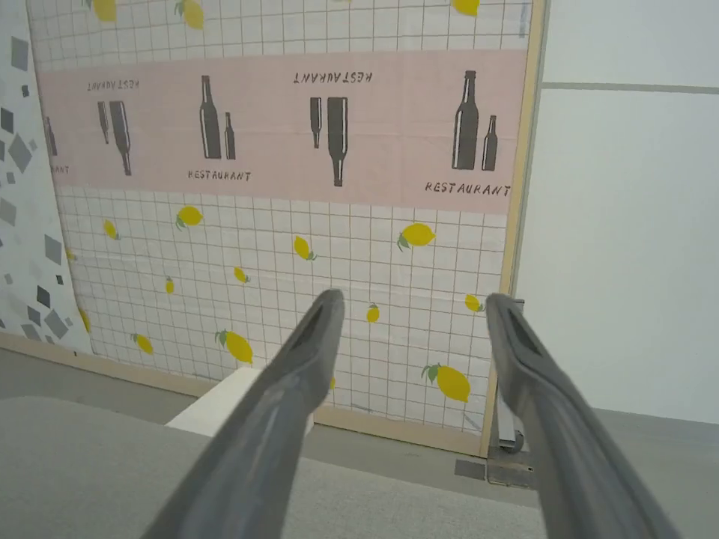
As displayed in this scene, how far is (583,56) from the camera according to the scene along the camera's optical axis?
74.8 cm

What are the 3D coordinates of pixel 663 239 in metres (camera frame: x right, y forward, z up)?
(0.704, 0.775, 0.069)

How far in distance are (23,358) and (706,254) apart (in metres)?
2.175

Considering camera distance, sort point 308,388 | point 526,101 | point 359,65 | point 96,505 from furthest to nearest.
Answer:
point 359,65
point 526,101
point 96,505
point 308,388

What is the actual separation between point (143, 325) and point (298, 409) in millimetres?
1264

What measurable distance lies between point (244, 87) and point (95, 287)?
0.785 metres

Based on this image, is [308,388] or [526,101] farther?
[526,101]

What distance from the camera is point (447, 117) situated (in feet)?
2.379

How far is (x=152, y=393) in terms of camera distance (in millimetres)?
1215

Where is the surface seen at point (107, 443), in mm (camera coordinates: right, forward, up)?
(-316, 495, -220)

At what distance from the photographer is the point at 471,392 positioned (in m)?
0.849

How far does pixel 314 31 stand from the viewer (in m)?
0.769

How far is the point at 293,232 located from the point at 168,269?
406mm

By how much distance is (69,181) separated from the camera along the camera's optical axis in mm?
1106

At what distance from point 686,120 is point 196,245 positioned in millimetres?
1192

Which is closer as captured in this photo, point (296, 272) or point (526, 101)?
point (526, 101)

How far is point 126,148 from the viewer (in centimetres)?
100.3

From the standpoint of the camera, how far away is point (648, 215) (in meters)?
0.774

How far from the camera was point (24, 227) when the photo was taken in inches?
48.31

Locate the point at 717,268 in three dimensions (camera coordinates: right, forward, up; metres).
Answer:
(0.821, 0.747, 0.002)

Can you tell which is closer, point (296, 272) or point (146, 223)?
point (296, 272)

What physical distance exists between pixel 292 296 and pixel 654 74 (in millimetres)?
965

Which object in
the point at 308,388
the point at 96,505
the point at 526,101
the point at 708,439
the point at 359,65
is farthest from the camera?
the point at 708,439
